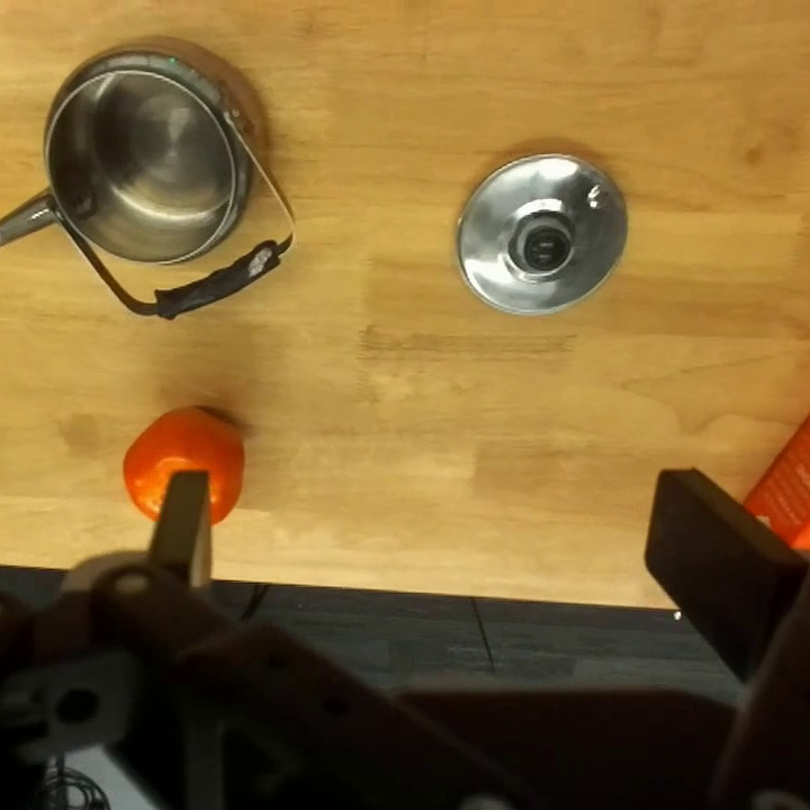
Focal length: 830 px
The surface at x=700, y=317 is 0 cm above the tabletop.
